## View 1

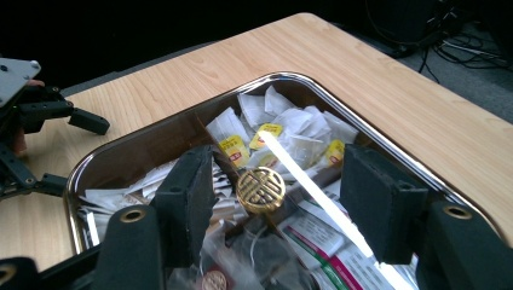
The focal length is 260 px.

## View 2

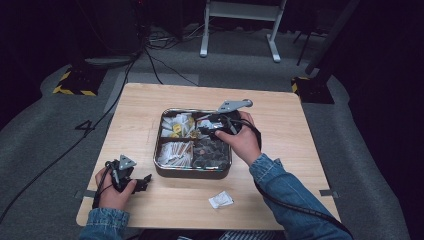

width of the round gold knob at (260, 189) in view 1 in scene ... 3.3 centimetres
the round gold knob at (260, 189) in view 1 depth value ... 17.8 centimetres
